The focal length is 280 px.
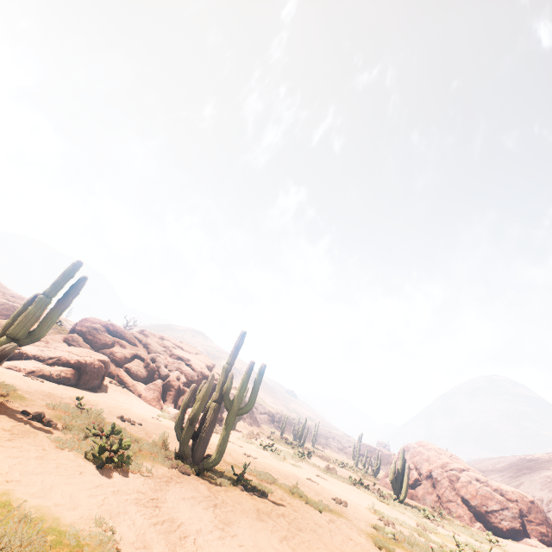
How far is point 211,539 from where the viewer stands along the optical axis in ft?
12.8

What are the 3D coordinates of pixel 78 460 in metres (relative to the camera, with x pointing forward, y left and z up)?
(4.88, 3.50, -3.25)

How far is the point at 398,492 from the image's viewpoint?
16.3 m

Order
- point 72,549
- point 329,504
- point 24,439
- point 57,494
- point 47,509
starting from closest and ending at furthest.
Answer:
1. point 72,549
2. point 47,509
3. point 57,494
4. point 24,439
5. point 329,504

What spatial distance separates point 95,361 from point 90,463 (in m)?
9.45

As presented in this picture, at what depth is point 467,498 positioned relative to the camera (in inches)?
815

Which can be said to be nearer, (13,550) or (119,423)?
(13,550)

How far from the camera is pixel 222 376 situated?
848 centimetres

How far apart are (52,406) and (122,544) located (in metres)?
5.96

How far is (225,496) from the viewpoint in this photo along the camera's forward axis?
597 centimetres

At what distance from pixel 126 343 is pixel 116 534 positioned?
58.8 ft

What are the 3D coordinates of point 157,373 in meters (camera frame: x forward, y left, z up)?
(18.02, 7.74, -6.39)

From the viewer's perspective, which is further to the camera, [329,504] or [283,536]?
[329,504]

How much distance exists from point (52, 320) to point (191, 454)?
4.99 m

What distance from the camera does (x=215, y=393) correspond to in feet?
27.2

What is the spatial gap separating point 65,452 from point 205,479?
10.6 ft

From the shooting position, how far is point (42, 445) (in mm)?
4922

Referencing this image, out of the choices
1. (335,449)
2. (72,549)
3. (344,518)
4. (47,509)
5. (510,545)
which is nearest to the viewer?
(72,549)

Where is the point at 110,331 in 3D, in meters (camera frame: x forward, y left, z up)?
(19.31, 11.56, -3.89)

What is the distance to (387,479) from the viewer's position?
995 inches

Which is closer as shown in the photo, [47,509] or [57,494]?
[47,509]

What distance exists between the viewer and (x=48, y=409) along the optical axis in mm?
7211

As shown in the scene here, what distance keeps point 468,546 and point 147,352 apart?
1998cm
